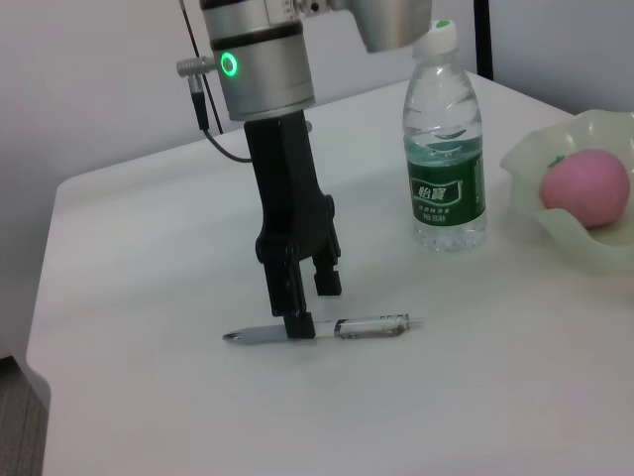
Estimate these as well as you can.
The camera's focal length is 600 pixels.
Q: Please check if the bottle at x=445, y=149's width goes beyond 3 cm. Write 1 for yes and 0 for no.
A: 1
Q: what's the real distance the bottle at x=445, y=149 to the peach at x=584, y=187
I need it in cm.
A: It comes to 11.2 cm.
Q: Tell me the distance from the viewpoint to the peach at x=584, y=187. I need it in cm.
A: Looks like 45.6 cm.
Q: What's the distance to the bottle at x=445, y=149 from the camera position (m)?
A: Maybe 0.443 m.
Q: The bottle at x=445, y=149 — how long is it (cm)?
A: close to 17.8 cm
